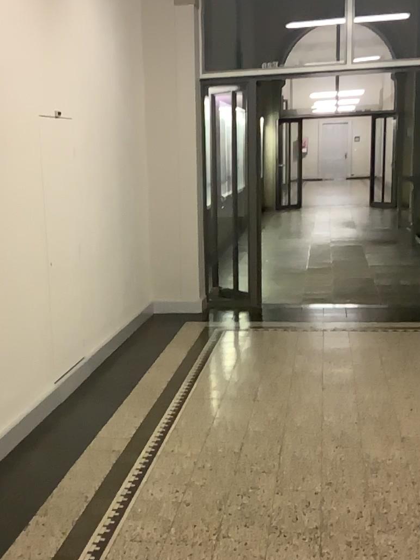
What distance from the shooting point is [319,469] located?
4126mm

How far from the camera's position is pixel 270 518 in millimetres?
3583

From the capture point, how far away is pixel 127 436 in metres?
4.59

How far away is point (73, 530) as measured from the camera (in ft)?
11.4

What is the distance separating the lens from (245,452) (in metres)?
4.34
